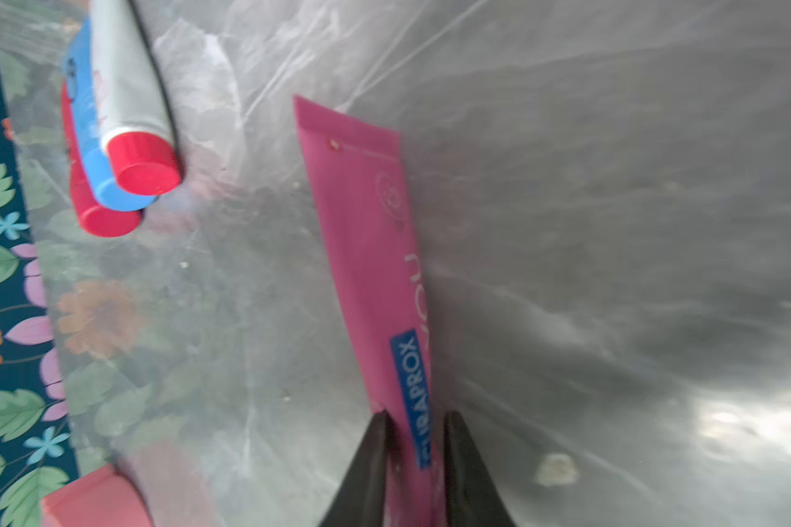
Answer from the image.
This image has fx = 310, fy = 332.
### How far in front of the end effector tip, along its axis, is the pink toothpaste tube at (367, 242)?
1.2 cm

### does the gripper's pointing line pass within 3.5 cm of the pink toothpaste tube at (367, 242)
no

